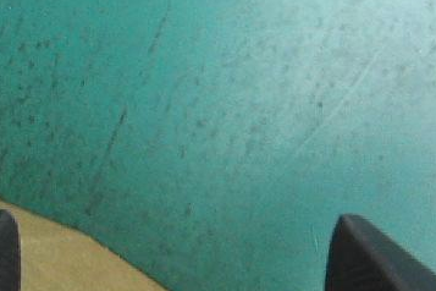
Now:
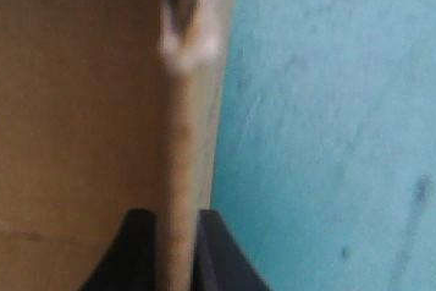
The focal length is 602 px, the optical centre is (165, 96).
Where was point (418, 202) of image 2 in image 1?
out of view
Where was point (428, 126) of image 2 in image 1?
out of view
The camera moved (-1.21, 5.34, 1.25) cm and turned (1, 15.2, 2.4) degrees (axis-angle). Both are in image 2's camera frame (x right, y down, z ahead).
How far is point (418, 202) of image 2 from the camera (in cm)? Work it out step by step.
Same point in image 1: out of view, so can't triangulate
Depth ~ 22.8 cm
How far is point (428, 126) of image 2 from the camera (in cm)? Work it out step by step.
Same point in image 1: out of view, so can't triangulate
Depth ~ 22.9 cm
